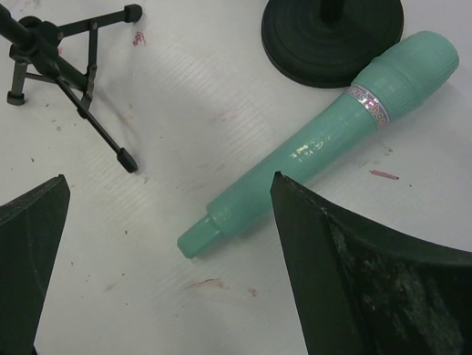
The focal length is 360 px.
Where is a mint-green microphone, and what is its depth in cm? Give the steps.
Location: (409, 72)
Opposite edges: (178, 239), (450, 44)
Apparent size = sqrt((450 - 178)^2 + (239 - 44)^2) = 335 px
True size: about 23.0 cm
Distance = focal length * true size / apparent size = 360 * 23.0 / 335 = 24.7 cm
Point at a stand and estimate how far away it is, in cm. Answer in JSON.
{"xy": [333, 16], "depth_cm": 27.5}
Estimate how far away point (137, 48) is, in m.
0.347
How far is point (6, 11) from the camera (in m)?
0.228
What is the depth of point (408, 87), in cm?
23.4
